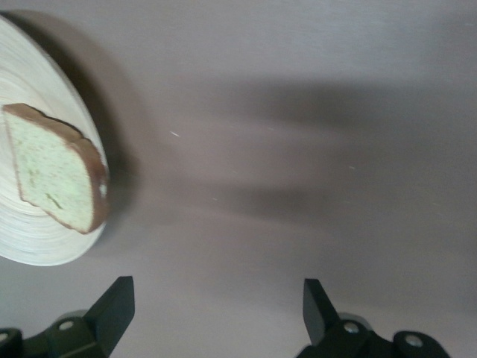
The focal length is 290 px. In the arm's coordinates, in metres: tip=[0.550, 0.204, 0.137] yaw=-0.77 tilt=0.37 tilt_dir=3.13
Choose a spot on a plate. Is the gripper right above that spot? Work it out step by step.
Plate: pixel (36, 239)
Spot straight below the gripper: (265, 191)
Error right in the image ~ -0.291 m
Error up in the image ~ -0.086 m
Image right, in the arm's axes = (cos(yaw), sin(yaw)) = (cos(-0.77), sin(-0.77)) = (0.718, -0.696)
Image up, in the arm's axes = (-sin(yaw), cos(yaw)) = (0.696, 0.718)
Move = error right * image right + error up * image up = -0.291 * (0.718, -0.696) + (-0.086) * (0.696, 0.718) = (-0.269, 0.141) m
New position = tip + move = (0.550, 0.204) + (-0.269, 0.141) = (0.281, 0.345) m
Distance to move = sqrt((-0.269)**2 + 0.141**2) = 0.304 m
Lined up (within 0.02 m)? 0.304 >= 0.02, so no
